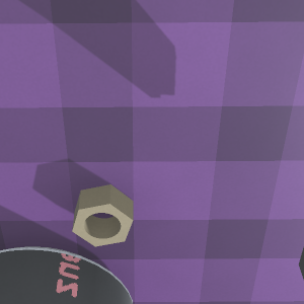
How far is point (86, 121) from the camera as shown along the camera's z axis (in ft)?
0.465

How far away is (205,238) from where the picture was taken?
17.1 cm

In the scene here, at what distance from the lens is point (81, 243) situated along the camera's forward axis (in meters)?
0.171

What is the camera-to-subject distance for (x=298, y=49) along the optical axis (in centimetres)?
13.1

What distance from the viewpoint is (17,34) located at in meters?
0.126

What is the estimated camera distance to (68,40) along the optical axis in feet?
0.418

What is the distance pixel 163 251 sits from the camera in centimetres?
17.5

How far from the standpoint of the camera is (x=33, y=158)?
149 mm

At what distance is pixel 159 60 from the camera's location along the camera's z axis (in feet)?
0.431
